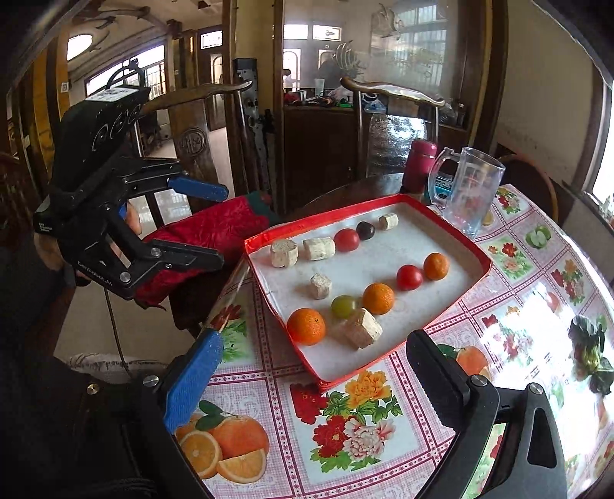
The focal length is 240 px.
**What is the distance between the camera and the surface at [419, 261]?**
The camera is 30.9 cm from the surface at [419, 261].

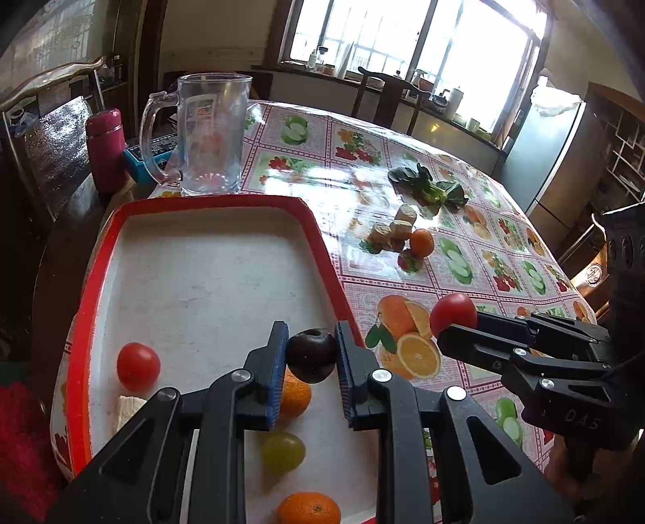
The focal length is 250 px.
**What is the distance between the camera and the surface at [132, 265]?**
The camera is 18.9 cm from the surface at [132, 265].

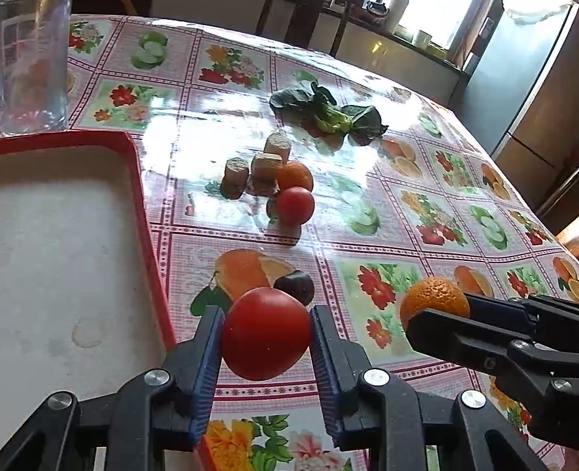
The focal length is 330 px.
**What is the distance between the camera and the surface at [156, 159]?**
The camera is 28.5 cm from the surface at [156, 159].

